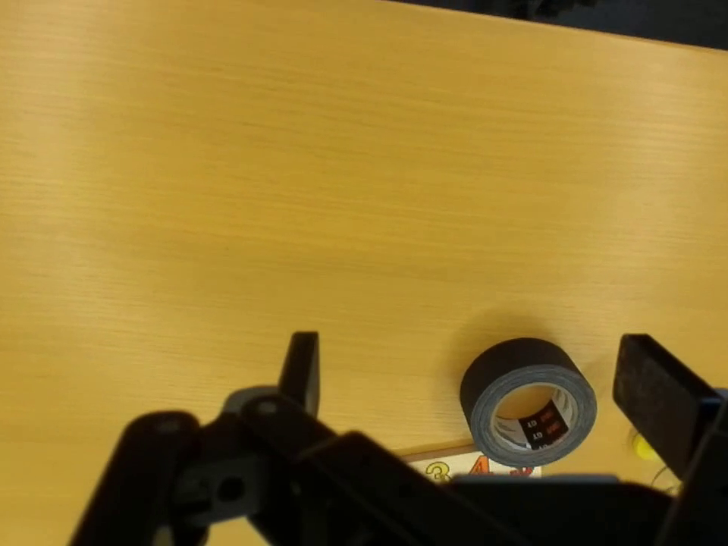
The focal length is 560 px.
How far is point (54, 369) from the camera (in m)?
0.535
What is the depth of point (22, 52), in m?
0.421
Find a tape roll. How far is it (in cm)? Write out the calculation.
Pixel: (529, 440)
Endpoints: (506, 341), (550, 462)
Span in the image = √((550 − 506)² + (462 − 341)²) = 129 px
Physical span ≈ 12.6 cm
Distance = focal length × physical span / span in the image = 560 × 12.6 / 129 = 54.7 cm
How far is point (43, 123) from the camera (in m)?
0.442
